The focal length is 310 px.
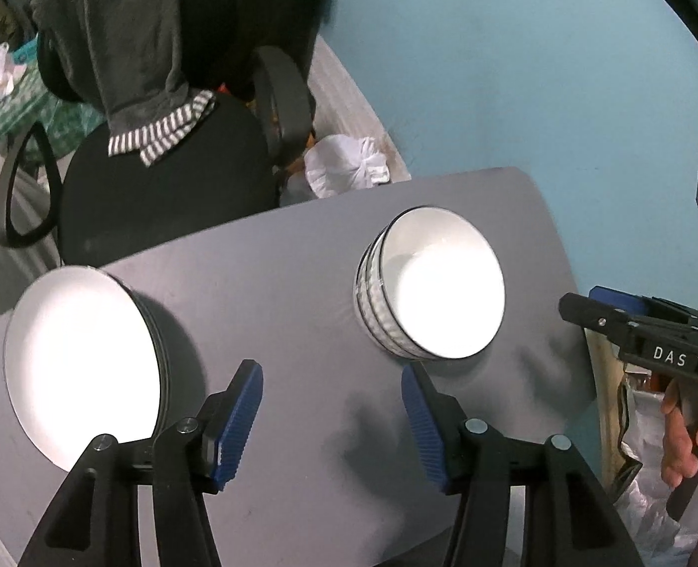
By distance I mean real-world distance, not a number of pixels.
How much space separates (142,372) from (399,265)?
23.4 centimetres

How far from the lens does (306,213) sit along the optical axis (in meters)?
0.28

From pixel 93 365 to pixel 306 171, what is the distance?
0.64 meters

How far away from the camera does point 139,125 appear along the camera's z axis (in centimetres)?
45.6

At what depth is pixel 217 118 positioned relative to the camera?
51.8cm

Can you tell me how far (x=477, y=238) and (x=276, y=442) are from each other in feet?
0.77

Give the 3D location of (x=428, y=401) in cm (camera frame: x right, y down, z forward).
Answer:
(2.5, 3.7, 8.8)

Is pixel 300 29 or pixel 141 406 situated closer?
pixel 141 406

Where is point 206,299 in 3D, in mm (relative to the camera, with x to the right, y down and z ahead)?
(-121, 14, 240)

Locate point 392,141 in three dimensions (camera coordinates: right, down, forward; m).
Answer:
(0.108, -0.343, 0.679)

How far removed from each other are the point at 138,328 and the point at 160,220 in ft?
1.15

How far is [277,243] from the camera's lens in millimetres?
268

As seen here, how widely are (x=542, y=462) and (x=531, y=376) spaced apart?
302 mm

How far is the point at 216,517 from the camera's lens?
19.5 cm

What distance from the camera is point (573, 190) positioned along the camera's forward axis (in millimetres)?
324

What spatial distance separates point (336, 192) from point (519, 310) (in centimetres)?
51.8

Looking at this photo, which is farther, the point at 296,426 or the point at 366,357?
the point at 366,357

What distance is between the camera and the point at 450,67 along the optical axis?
420mm

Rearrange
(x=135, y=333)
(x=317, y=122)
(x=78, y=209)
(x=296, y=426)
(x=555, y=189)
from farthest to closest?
(x=317, y=122), (x=78, y=209), (x=555, y=189), (x=296, y=426), (x=135, y=333)

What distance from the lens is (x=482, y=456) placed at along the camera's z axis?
0.204 ft

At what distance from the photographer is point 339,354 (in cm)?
25.9

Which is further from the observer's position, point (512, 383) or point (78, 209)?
point (78, 209)

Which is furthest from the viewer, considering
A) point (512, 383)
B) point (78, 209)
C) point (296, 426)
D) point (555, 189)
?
point (78, 209)
